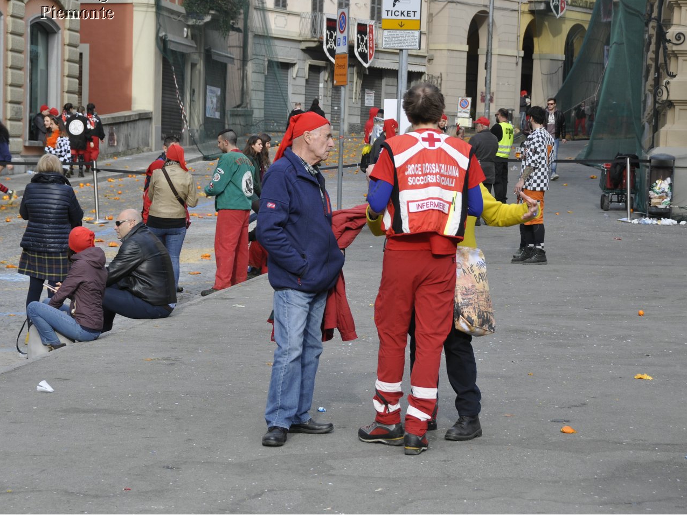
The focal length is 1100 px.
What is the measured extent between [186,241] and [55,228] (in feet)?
20.2

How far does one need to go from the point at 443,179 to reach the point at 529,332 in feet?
12.9

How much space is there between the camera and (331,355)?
8.31 meters

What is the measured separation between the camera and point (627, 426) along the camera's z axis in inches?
243

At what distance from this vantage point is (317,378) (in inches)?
296

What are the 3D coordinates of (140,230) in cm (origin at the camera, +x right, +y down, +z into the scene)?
(-177, -23, 964)

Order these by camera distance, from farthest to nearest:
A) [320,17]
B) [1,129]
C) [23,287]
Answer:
[320,17] > [1,129] > [23,287]

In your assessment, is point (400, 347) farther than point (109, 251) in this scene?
No

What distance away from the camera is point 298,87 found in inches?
1964

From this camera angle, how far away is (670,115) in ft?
58.0

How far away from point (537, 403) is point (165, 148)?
683cm

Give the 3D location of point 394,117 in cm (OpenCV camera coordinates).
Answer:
(87, -241, 1889)

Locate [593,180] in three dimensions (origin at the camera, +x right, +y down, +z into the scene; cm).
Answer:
(581, -180, 2556)

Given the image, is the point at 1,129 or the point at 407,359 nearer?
the point at 407,359

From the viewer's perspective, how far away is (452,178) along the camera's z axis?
217 inches

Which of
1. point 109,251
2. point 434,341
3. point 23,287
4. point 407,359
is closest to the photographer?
point 434,341

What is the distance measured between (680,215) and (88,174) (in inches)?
570

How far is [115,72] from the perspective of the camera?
33844 millimetres

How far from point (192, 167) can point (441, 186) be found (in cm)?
2260

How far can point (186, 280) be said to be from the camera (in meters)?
13.3

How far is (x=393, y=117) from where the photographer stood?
62.0 ft

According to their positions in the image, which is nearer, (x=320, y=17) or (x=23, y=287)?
(x=23, y=287)

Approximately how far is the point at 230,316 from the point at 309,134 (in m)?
4.28
